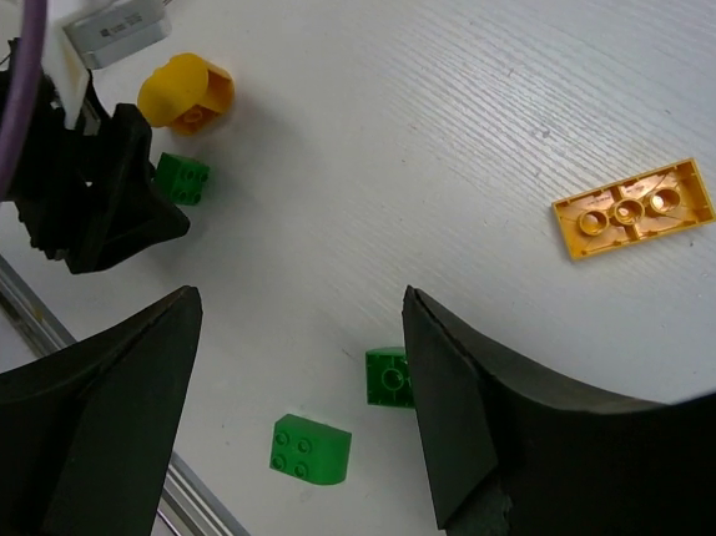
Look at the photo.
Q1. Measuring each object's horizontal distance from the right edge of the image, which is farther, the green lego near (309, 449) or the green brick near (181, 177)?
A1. the green brick

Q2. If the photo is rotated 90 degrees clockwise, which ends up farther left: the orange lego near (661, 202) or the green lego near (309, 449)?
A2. the green lego

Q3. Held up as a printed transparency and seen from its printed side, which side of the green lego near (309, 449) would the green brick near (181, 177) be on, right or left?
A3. left

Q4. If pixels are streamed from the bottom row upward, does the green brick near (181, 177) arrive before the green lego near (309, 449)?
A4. no

